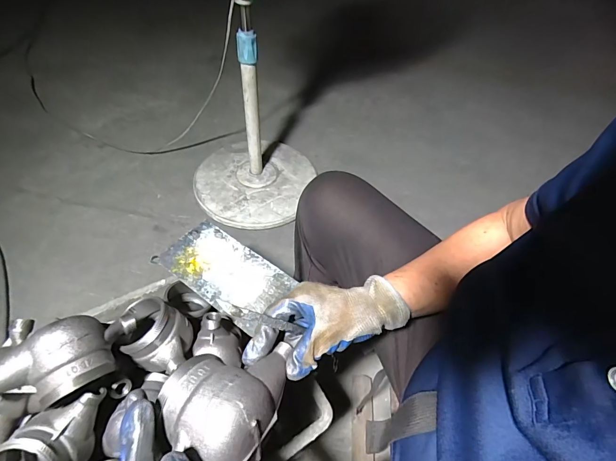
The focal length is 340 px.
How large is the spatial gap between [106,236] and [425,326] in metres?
0.88

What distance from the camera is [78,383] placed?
36.1cm

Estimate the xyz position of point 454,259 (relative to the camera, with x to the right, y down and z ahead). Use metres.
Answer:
(0.157, 0.031, 0.363)

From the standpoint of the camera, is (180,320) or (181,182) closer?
(180,320)

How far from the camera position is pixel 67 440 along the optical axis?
1.226 feet

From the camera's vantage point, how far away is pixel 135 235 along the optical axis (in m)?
0.94

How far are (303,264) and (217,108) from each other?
0.91 m

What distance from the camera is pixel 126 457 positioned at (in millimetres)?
248

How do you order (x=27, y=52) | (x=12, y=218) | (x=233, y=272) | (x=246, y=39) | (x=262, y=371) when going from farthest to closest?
1. (x=27, y=52)
2. (x=12, y=218)
3. (x=246, y=39)
4. (x=233, y=272)
5. (x=262, y=371)

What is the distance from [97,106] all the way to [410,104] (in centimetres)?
125.1

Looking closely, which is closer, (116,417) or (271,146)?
(116,417)

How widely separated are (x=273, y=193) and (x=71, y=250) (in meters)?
0.56

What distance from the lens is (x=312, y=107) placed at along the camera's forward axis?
1.44 m

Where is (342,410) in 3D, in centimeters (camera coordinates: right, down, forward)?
(7.1, 37.2, 70.2)

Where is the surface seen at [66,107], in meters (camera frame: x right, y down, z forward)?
(-0.825, -0.419, 1.159)

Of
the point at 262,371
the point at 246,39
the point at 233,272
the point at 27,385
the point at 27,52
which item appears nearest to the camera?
the point at 262,371

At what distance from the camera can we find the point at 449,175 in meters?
1.20

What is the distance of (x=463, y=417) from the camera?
0.707ft

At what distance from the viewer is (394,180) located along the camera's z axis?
1177 millimetres

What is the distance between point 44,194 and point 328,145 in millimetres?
939

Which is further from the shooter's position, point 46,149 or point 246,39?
point 46,149

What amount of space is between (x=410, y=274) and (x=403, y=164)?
3.189ft

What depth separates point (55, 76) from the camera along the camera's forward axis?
4.064 feet
